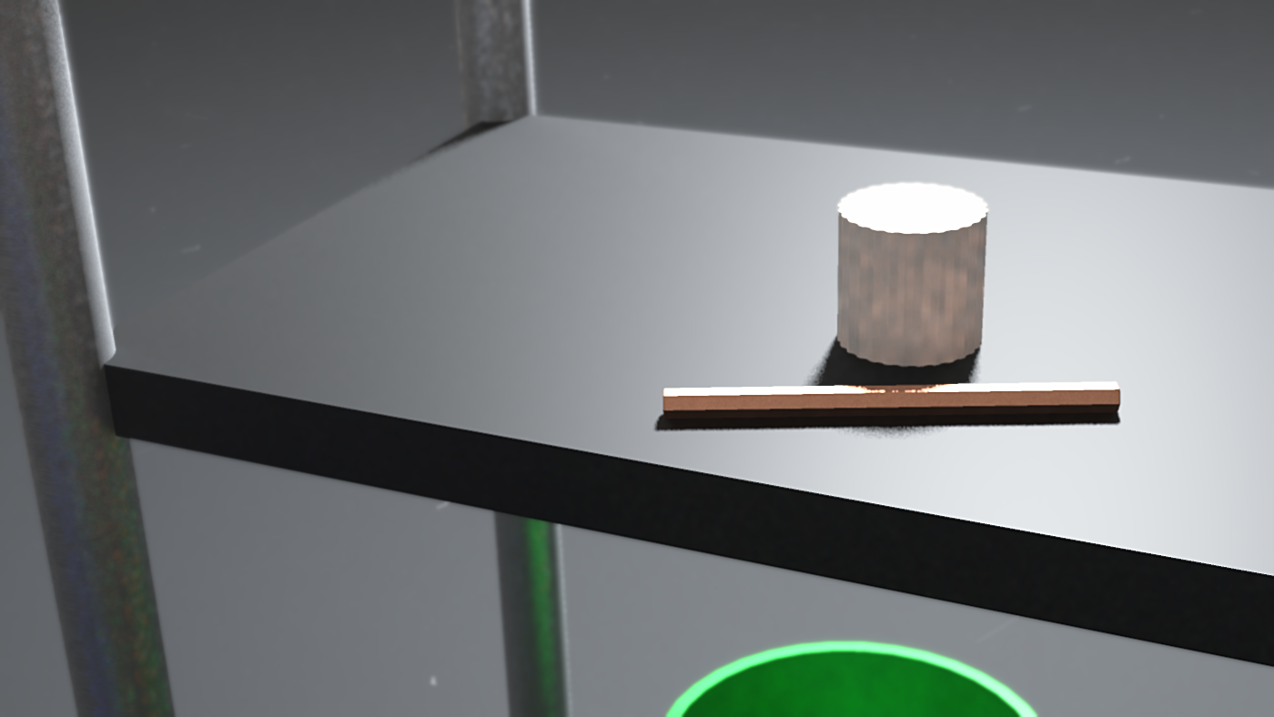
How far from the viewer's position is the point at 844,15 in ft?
4.847

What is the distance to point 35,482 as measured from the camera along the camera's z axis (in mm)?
348

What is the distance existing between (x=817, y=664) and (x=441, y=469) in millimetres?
179

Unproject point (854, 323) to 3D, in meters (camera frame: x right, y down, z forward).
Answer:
(0.039, -0.006, 0.330)

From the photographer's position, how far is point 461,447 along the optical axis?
0.312 meters

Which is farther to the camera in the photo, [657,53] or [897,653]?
[657,53]

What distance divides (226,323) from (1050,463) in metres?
0.160

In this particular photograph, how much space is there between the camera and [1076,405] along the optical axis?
1.002 feet

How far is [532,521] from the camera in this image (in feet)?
1.711

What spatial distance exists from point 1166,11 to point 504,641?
1078 millimetres

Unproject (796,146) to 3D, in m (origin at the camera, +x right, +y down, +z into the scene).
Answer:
(0.038, -0.051, 0.445)

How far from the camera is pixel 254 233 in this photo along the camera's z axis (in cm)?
105.6

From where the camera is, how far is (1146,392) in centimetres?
31.3

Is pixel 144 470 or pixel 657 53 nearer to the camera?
pixel 144 470

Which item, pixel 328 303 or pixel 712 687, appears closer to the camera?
pixel 328 303

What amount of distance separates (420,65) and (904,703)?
39.17 inches

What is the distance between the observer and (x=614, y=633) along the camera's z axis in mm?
657

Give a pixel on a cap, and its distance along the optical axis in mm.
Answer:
[911,274], 320 mm
